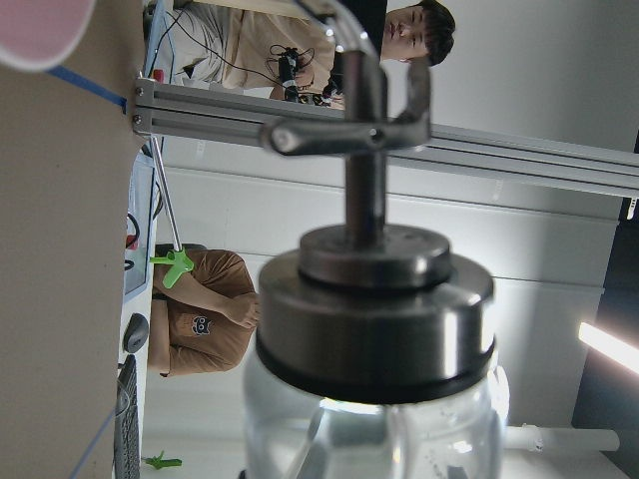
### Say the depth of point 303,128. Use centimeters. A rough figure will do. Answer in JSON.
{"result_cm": 19}

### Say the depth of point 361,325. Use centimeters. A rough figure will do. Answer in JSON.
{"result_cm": 19}

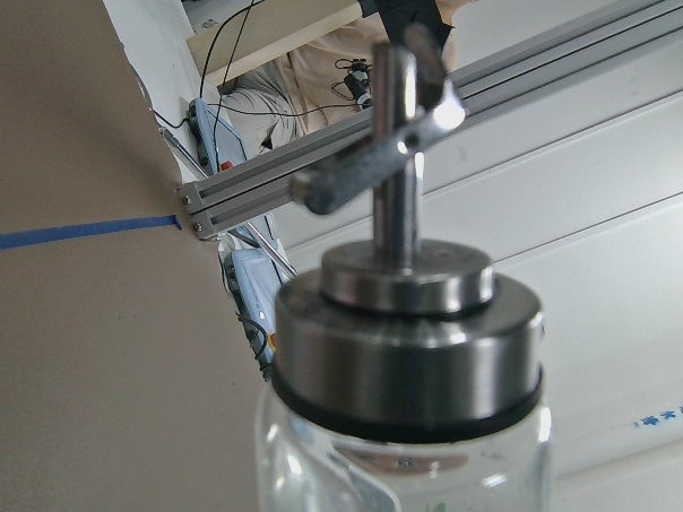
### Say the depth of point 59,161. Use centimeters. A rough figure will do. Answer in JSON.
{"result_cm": 41}

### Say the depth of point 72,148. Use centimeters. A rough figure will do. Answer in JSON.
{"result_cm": 44}

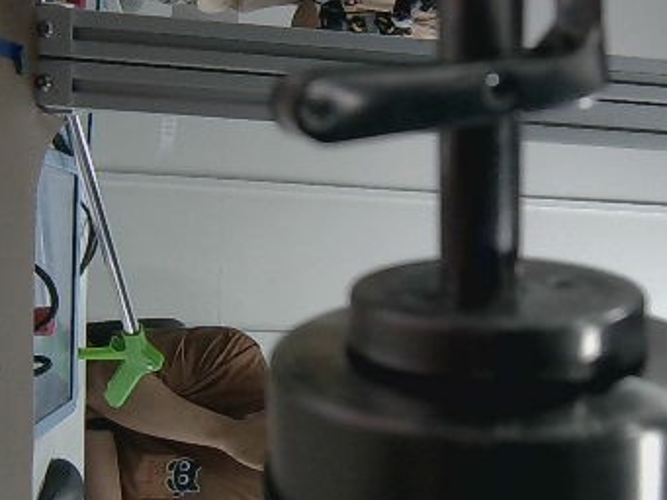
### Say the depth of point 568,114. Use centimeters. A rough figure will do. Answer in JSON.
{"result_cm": 60}

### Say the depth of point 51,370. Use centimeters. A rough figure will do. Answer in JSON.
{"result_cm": 98}

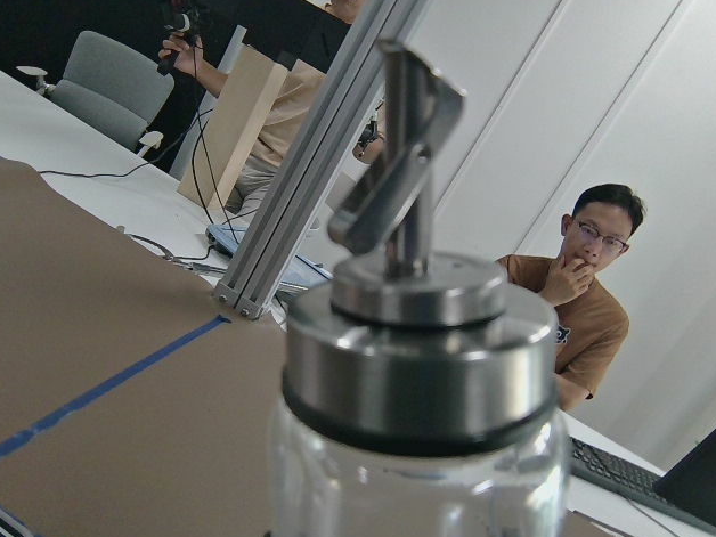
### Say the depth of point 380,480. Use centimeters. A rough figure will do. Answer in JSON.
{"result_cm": 19}

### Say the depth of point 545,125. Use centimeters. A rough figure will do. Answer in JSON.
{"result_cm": 235}

